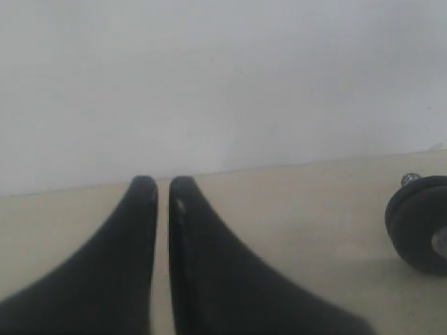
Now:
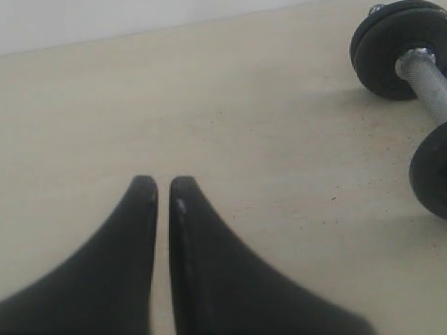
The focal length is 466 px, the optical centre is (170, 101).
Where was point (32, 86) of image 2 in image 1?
[67, 224]
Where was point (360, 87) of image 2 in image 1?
[396, 258]
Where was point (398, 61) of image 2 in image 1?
[434, 236]
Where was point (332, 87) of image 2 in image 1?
[368, 255]
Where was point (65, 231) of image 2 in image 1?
out of view
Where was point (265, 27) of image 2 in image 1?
[298, 182]
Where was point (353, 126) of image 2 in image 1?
[392, 302]
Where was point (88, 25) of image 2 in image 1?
[126, 165]
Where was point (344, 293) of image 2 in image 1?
out of view
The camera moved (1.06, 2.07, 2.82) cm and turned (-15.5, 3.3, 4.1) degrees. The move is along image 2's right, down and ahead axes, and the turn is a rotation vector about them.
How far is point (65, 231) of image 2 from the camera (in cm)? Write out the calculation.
Same point in image 1: out of view, so can't triangulate
Depth ≈ 36.9 cm
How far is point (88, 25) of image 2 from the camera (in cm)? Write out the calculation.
Same point in image 1: (126, 165)
Lens distortion: small
Without the rotation = (126, 165) rotated by (15.5, -3.3, -4.1) degrees = (99, 42)
Shift in y = 42 - 25 = 17 px
Pixels from centre = 42 - 101 = -59 px
Depth = (focal length · move down - pixels from centre · move ahead) / shift = (466 · 2.07 - (-59) · 2.82) / 17 = (964.62 - (-166.38)) / 17 = 1131 / 17 = 66.5 cm
